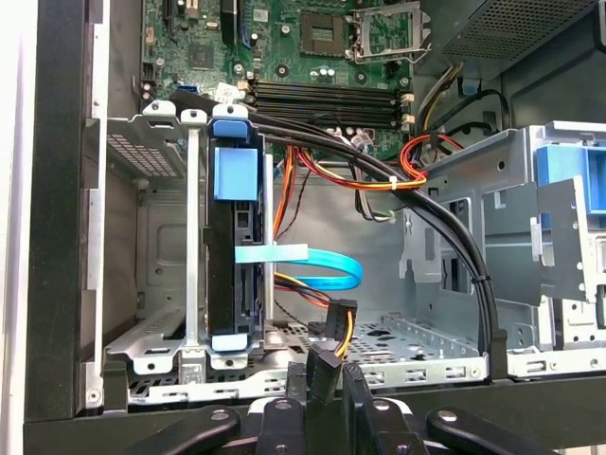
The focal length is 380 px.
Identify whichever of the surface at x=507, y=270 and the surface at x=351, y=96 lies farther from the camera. surface at x=351, y=96
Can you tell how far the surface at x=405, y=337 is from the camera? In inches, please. 11.3
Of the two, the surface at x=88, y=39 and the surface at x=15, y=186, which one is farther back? surface at x=15, y=186
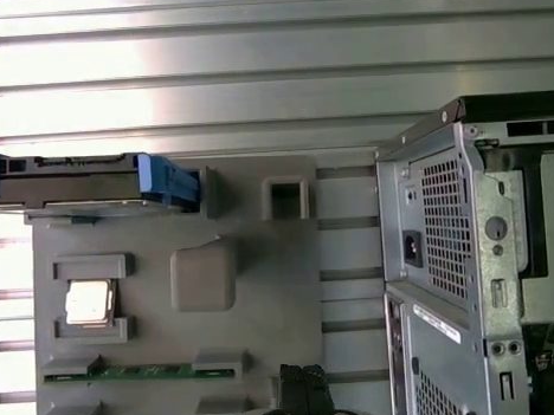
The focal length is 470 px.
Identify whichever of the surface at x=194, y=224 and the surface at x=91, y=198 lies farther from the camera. surface at x=194, y=224
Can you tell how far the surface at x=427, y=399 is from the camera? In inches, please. 10.6
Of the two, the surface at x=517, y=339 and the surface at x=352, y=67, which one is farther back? surface at x=352, y=67
